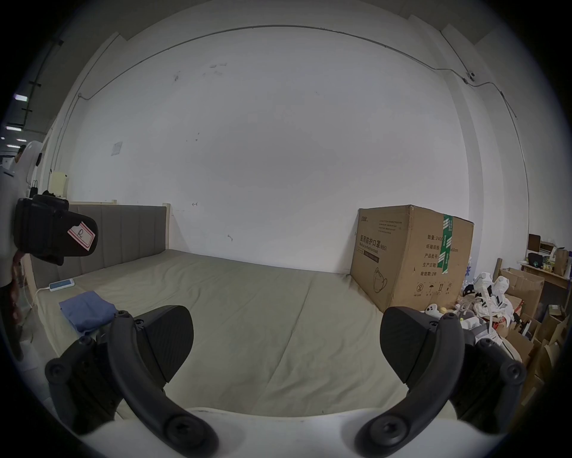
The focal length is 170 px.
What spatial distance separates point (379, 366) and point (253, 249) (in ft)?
3.49

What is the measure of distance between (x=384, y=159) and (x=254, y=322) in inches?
55.03

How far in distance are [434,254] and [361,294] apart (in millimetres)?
444

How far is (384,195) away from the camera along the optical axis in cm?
116.1

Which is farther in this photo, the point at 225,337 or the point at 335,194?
the point at 335,194

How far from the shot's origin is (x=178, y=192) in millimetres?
1211

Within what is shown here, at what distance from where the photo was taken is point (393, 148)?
1.12m

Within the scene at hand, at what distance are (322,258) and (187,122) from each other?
1651mm

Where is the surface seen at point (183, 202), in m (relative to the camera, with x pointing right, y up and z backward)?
(-0.842, 0.218, -1.217)

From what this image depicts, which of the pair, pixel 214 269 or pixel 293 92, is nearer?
pixel 214 269

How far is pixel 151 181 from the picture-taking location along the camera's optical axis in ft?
3.97

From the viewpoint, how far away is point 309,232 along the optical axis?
1206mm

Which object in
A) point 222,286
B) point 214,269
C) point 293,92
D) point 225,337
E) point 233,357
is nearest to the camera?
point 233,357

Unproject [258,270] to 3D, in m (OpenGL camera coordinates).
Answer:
(-0.179, -0.267, -1.065)

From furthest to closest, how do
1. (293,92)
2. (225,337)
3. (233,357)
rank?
(293,92) → (225,337) → (233,357)

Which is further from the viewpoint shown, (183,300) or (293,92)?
(293,92)

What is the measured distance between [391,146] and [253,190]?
1.19 metres

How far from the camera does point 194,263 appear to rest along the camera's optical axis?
999 mm

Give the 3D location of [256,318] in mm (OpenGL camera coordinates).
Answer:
(-106, -317, -544)

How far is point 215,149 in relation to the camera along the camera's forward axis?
1.17m

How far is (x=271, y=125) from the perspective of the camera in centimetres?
114.5

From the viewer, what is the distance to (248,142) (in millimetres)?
1163

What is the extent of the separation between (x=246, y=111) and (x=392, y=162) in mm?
1255
